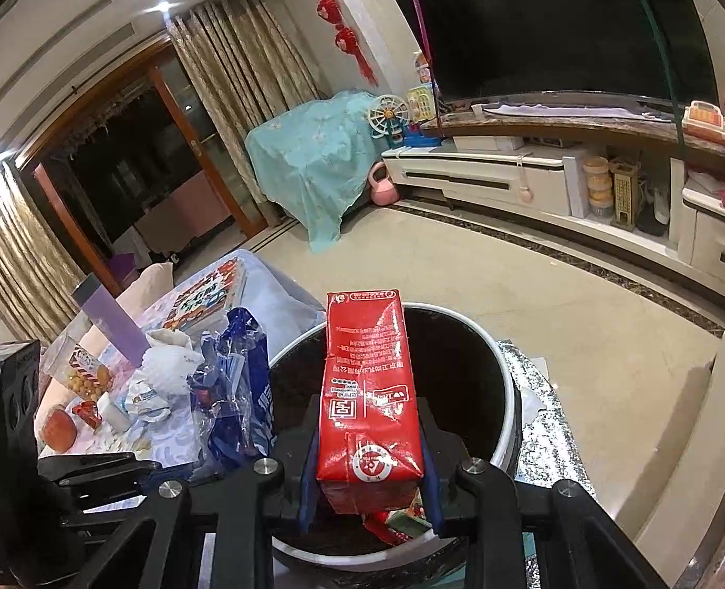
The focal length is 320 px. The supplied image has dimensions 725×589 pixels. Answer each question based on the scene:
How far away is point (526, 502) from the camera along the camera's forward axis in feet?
0.194

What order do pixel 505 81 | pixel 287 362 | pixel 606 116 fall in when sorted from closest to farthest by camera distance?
1. pixel 287 362
2. pixel 606 116
3. pixel 505 81

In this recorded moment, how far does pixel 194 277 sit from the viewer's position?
0.701 meters

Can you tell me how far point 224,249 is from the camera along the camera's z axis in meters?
2.843

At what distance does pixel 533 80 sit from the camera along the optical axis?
842 mm

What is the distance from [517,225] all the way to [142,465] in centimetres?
135.0

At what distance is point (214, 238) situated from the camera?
339.7 cm

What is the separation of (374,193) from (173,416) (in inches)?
69.31

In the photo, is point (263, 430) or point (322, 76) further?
point (322, 76)

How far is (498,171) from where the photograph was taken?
1073mm

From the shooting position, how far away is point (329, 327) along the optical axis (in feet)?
0.413

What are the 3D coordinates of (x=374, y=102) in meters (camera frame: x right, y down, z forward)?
(0.068, -1.124, 1.648)

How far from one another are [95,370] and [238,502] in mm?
666

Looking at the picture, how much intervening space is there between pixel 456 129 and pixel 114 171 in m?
3.527

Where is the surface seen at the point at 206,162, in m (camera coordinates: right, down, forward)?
(-1.324, -1.149, 2.367)

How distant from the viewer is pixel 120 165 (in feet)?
8.604

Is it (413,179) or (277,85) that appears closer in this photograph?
(413,179)

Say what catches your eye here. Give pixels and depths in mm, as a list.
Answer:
- red carton (367, 381): 106 mm
- TV cabinet (490, 171): 1107 mm
